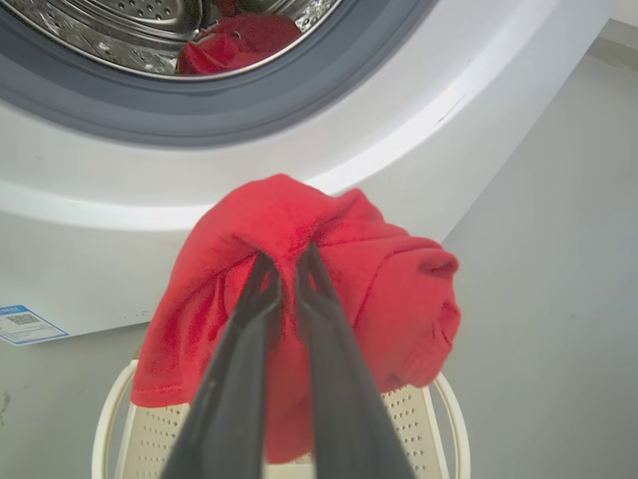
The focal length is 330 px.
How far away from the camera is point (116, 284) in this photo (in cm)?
34.2

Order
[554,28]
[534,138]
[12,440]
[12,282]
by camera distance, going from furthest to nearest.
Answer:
1. [534,138]
2. [12,440]
3. [12,282]
4. [554,28]

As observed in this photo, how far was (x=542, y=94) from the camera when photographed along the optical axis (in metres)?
0.29

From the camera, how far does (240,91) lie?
0.26 meters

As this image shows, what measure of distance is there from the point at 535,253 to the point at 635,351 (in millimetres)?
210

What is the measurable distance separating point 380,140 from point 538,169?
0.68 m

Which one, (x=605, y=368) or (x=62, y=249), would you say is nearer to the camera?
(x=62, y=249)

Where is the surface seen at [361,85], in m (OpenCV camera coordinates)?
(0.032, -0.120, 0.252)

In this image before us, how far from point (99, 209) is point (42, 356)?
319mm

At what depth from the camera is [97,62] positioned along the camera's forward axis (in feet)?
0.82

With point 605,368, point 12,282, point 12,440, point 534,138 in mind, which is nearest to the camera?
point 12,282

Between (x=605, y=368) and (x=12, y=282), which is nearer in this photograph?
(x=12, y=282)

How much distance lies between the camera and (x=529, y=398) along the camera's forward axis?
47.7cm

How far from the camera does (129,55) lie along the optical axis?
1.544 ft

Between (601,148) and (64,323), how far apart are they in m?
1.21

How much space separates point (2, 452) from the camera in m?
0.36

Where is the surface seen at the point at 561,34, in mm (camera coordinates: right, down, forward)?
(178, -151, 238)

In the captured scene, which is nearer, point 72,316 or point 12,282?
point 12,282

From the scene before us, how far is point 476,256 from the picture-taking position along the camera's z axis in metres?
0.62

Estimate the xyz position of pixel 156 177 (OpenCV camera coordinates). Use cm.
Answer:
(-13.8, -5.3, 26.5)

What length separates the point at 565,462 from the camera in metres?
0.43

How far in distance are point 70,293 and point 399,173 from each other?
1.205 ft

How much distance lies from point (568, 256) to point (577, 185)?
0.23 metres
